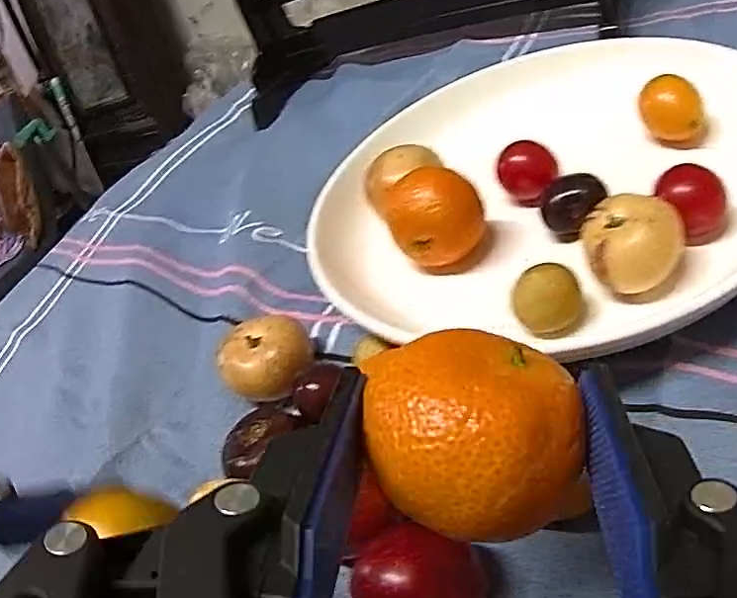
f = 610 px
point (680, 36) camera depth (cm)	36.1
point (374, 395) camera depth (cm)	11.0
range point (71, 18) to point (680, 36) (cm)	171.6
